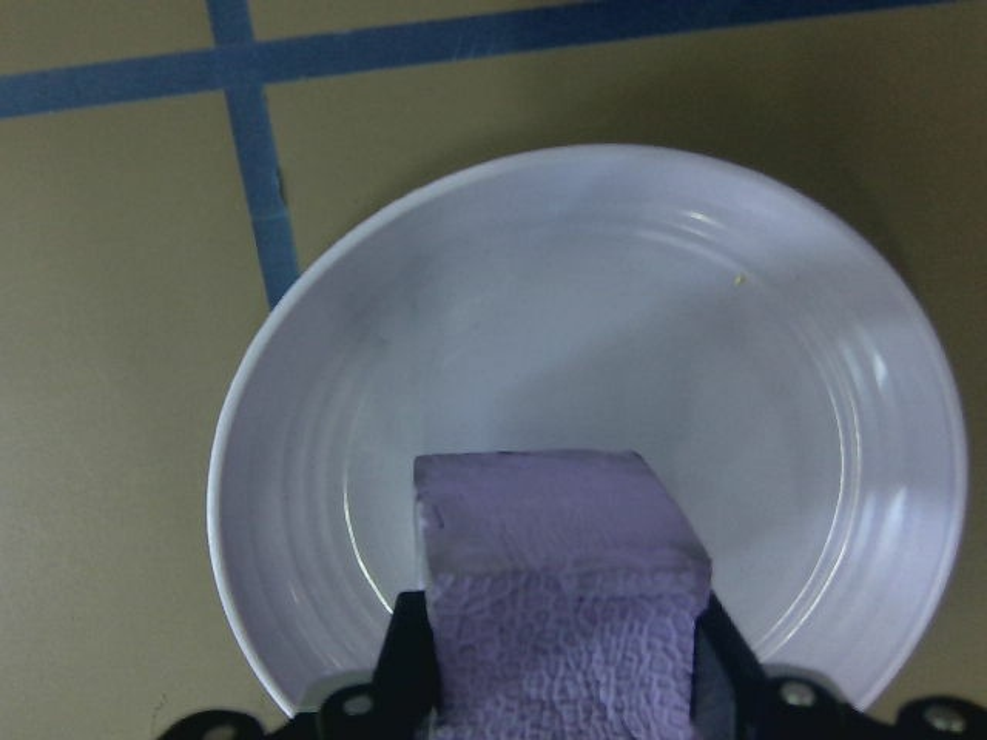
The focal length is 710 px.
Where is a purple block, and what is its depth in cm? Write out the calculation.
Location: (566, 592)
Edge pixels: (427, 595), (708, 595)
Span in pixels = 708 - 427 = 281 px
True span ≈ 5.2 cm
Distance from the camera = focal length * true span / span in pixels = 710 * 5.2 / 281 = 13.1 cm
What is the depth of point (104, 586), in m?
0.217
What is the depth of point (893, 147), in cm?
18.8
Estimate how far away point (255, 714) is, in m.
0.232
